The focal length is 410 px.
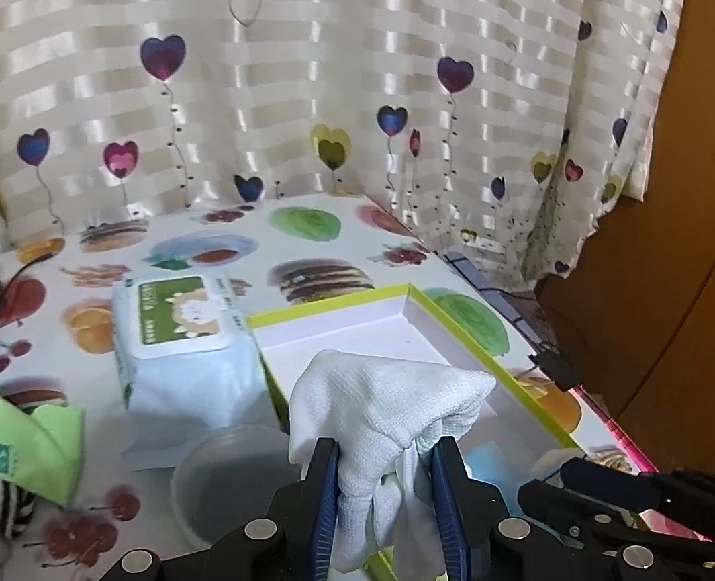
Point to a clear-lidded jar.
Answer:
(229,492)

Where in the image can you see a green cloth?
(21, 444)

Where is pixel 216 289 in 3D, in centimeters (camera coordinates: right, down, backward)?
(-9.9, -0.3, -27.9)

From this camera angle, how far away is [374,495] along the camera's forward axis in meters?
0.096

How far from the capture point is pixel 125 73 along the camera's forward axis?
419mm

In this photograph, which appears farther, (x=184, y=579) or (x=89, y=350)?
(x=89, y=350)

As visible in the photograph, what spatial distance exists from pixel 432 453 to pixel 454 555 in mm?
37

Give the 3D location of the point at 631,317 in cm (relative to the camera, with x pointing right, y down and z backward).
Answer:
(65.4, 4.6, -83.6)

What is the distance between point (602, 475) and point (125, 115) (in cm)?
60.2

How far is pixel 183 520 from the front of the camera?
144mm

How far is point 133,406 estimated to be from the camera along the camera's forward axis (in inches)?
7.61

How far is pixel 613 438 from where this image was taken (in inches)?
11.14

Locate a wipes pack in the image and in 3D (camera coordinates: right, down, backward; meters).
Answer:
(182, 344), at (-0.098, 0.028, -0.217)

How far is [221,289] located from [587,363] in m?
0.995

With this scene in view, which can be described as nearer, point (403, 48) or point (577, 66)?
point (403, 48)

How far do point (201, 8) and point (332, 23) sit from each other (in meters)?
0.181

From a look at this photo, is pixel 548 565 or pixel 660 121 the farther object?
pixel 660 121

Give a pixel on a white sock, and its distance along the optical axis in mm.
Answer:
(391,411), 101 mm

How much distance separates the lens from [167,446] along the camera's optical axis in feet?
0.647

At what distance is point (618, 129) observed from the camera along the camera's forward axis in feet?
2.257

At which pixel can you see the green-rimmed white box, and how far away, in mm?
(417, 303), 361 mm

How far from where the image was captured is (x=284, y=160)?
0.595 m
